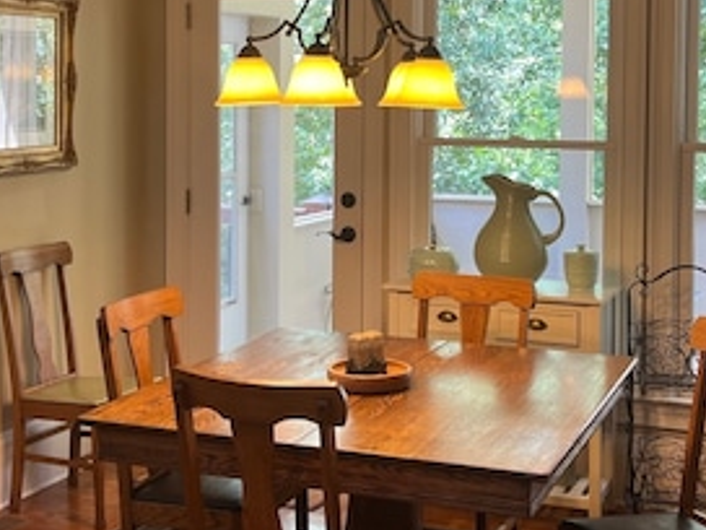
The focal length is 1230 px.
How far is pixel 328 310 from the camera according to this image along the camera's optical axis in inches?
195

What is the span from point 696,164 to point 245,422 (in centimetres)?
241

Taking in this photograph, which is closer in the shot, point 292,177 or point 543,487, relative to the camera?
point 543,487

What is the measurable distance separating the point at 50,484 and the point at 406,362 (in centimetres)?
190

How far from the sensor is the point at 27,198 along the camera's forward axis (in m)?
4.51

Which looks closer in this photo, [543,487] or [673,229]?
[543,487]

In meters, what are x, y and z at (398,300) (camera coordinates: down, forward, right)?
(0.12, 4.53, 0.17)

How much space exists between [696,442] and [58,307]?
2.56m

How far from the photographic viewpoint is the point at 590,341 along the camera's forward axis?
4.17m

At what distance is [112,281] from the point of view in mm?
5075

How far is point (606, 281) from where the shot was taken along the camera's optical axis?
174 inches

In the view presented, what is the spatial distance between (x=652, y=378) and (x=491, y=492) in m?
2.14

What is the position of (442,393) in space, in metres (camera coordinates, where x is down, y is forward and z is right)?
(0.32, 3.13, 0.22)

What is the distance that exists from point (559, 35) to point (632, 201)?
0.66 metres

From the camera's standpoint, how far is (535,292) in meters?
4.16

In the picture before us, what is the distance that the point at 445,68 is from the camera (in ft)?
9.37

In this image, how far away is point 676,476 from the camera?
445 centimetres

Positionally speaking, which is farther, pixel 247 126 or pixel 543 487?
pixel 247 126

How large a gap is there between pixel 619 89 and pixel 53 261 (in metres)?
2.16

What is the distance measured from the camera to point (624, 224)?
4.43 meters

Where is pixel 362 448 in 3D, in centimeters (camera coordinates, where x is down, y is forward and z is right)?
(38, 265, 2)
